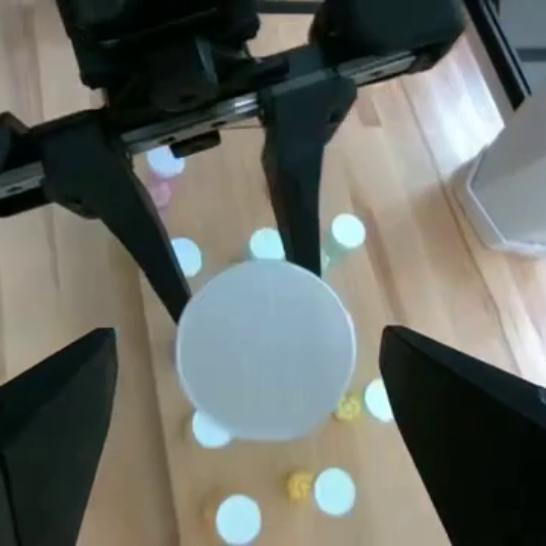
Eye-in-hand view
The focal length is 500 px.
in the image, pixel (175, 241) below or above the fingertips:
above
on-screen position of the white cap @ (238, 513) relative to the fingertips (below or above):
below
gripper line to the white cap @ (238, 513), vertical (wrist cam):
down 17 cm
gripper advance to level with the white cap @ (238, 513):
12 cm
